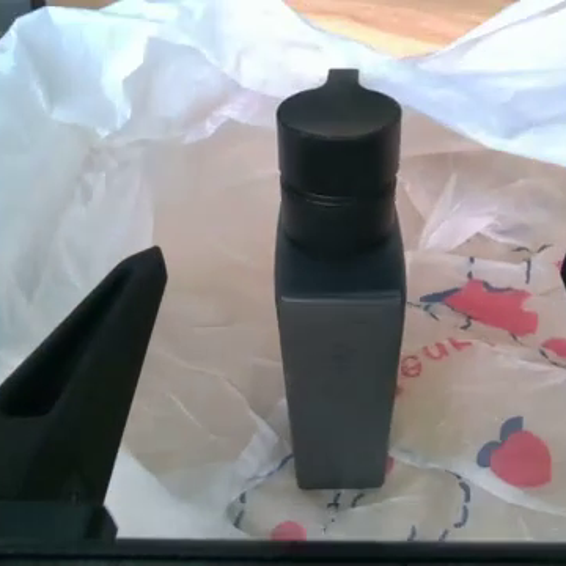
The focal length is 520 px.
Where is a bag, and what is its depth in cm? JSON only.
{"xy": [63, 189], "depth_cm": 14.8}
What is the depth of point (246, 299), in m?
0.25
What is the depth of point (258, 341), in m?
0.24
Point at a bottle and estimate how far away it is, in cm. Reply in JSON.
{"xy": [338, 348], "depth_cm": 13.6}
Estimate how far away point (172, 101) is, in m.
0.16
